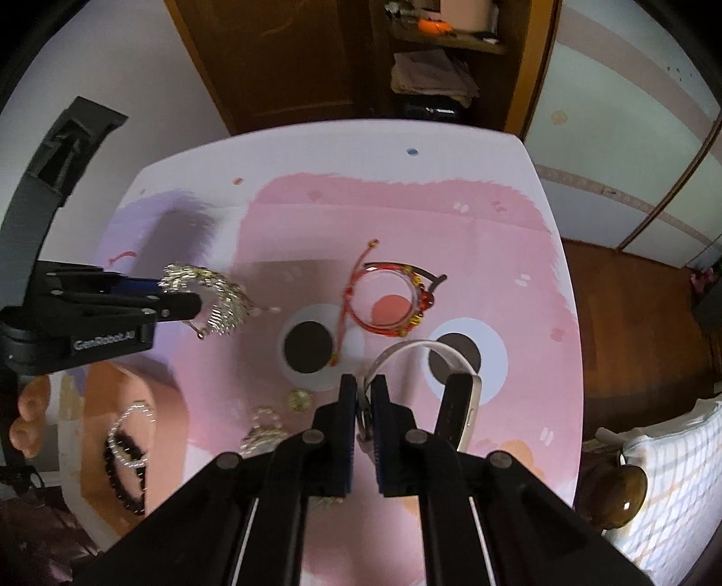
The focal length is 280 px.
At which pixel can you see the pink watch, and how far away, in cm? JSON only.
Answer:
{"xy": [424, 356], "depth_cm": 20.1}

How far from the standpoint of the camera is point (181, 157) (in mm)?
346

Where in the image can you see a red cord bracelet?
[388,297]

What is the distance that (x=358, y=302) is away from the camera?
22.1cm

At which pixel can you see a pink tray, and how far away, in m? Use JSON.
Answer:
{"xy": [167, 406], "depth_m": 0.174}

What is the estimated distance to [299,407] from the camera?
19.5cm

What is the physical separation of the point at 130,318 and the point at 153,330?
1.5 cm

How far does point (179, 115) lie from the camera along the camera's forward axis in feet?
2.660

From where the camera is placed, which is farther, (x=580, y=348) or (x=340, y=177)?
(x=340, y=177)

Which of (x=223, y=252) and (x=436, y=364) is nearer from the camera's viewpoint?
(x=436, y=364)

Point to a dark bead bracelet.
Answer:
[124, 478]

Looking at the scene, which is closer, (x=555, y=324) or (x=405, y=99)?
(x=555, y=324)

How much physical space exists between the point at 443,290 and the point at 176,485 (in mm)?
293

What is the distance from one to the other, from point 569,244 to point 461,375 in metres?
1.261

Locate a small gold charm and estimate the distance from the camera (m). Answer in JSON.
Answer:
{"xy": [300, 399], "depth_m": 0.198}

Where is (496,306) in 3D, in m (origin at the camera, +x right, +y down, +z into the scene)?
(0.111, -0.004, 0.209)

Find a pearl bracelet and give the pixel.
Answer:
(131, 433)

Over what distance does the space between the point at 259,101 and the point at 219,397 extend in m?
1.497

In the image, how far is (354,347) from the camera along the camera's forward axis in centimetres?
20.8

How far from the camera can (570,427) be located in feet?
0.538

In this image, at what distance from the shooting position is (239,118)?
45.23 inches

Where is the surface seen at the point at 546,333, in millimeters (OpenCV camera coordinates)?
(155, 19, 195)

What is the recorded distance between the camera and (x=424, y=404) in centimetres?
18.8
